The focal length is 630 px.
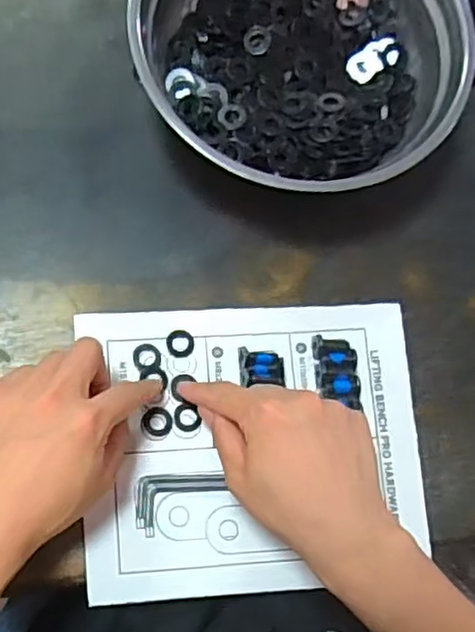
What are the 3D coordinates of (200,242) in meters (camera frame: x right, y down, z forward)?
(-0.027, -0.049, 0.461)

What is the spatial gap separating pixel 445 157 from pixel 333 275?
0.12 m

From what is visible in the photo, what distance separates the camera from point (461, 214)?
0.50 meters

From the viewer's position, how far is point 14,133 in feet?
1.52

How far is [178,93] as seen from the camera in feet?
1.52

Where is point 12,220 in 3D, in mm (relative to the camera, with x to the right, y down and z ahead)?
(-158, -65, 448)

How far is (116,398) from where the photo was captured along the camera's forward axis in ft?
1.17

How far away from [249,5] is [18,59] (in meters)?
0.17

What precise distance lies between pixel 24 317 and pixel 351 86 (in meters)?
0.29

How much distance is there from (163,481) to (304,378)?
0.12 m

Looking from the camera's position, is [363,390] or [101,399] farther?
[363,390]

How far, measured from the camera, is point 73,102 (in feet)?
1.55

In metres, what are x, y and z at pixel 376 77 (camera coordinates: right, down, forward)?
(0.098, -0.168, 0.505)

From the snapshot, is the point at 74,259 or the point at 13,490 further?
the point at 74,259

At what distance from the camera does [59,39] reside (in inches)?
19.21

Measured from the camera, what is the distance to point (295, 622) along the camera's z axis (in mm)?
414

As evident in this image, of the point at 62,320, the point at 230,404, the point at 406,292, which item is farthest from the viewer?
the point at 406,292

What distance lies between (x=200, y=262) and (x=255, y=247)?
0.132 feet

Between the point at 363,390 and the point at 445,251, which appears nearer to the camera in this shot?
the point at 363,390

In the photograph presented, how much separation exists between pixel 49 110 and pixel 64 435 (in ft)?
0.84

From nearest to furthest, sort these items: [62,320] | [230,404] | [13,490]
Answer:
[13,490]
[230,404]
[62,320]

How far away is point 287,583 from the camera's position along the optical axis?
39.1 centimetres

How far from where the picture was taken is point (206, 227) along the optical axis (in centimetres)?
46.4
